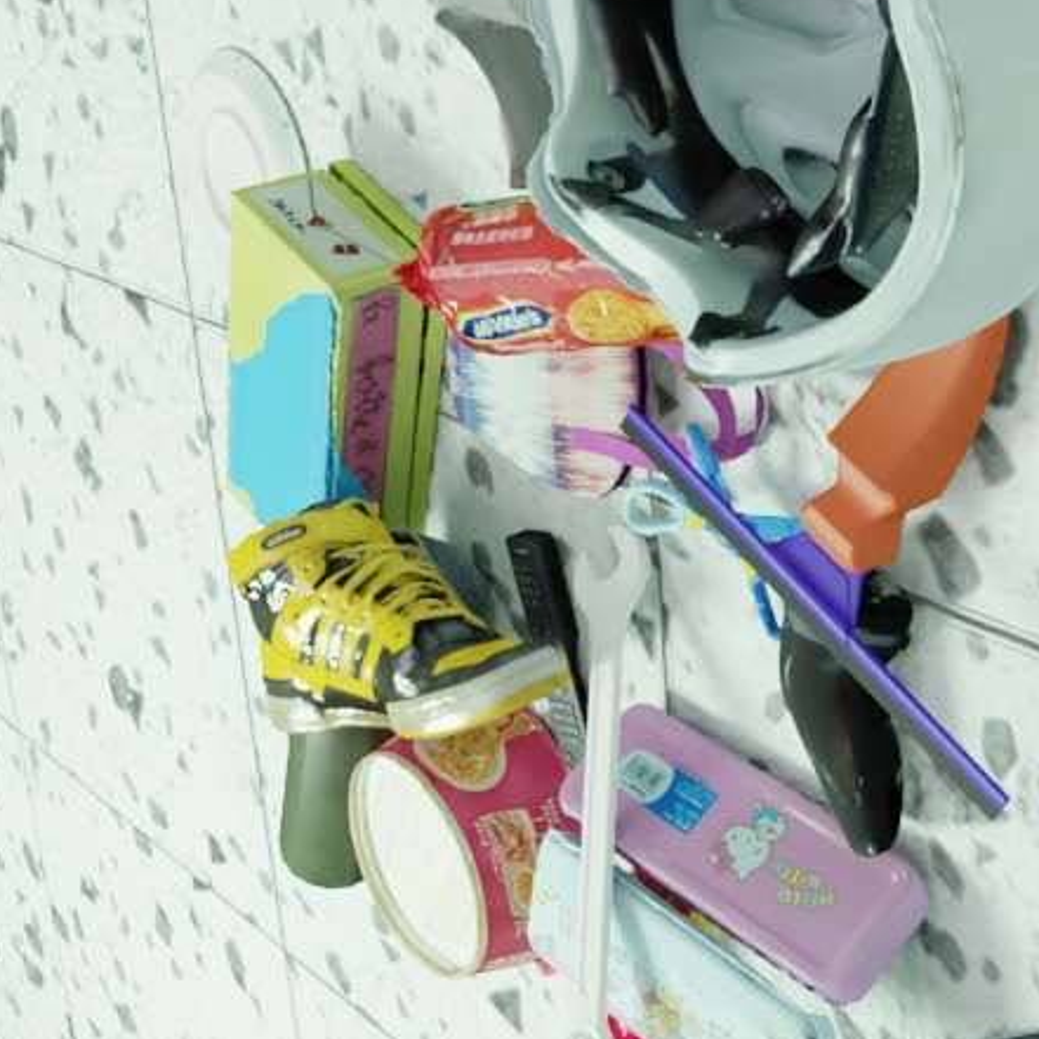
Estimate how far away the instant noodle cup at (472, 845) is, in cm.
126.1
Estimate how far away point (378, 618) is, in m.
1.10
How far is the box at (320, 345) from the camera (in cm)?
124.9
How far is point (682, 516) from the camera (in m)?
0.99
